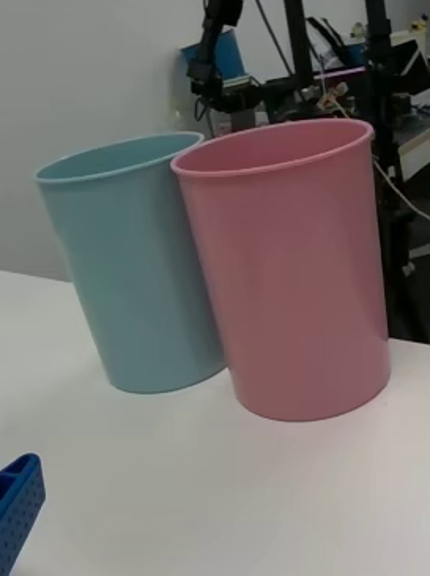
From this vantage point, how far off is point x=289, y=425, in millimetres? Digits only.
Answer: 526
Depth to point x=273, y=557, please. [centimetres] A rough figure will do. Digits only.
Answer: 40
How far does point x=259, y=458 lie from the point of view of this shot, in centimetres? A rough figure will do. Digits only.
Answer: 50
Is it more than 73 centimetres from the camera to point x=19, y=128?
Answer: yes
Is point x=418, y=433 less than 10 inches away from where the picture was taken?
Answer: no
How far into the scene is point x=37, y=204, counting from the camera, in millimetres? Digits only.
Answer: 1828
